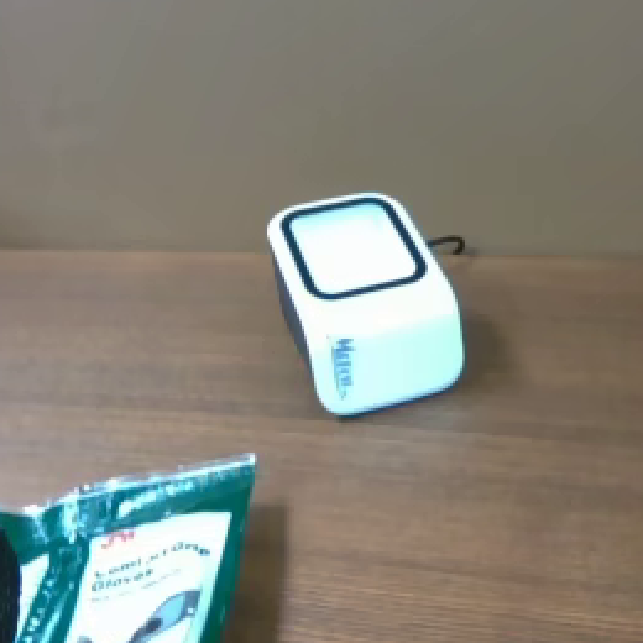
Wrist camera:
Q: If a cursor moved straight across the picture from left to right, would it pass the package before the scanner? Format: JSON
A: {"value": "yes"}
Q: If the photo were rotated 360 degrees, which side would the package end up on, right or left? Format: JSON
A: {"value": "left"}
